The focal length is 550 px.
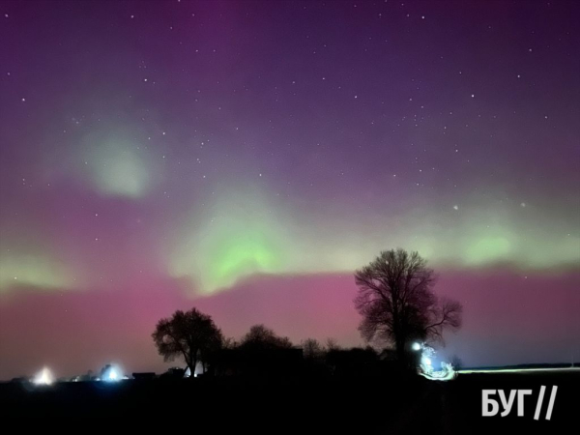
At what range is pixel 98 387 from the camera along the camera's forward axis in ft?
140

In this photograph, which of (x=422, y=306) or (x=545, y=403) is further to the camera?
(x=422, y=306)

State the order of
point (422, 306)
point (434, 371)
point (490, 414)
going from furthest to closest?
1. point (434, 371)
2. point (422, 306)
3. point (490, 414)

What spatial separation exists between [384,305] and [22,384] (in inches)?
1395

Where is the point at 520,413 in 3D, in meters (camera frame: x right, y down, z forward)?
(7.94, 6.74, 18.88)

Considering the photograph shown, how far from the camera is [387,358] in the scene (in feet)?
200

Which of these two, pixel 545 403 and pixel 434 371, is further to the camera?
pixel 434 371

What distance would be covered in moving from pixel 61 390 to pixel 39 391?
142 cm

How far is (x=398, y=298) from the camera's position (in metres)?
59.0

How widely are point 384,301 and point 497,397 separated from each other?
33492 millimetres

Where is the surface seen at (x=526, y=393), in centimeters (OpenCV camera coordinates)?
(1097, 819, 2544)

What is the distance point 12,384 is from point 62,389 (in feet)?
31.4

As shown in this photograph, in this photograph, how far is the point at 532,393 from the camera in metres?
26.7

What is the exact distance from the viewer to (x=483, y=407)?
69.7 feet

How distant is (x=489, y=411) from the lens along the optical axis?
20.5 metres

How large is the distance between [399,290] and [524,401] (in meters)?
36.8

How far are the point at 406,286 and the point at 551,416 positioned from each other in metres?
41.5

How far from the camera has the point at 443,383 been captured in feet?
168

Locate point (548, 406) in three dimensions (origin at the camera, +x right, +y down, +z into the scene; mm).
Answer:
(9884, 7223, 20953)

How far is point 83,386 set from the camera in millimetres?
44562

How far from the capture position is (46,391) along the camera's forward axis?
3766cm

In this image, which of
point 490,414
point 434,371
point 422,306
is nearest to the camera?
point 490,414
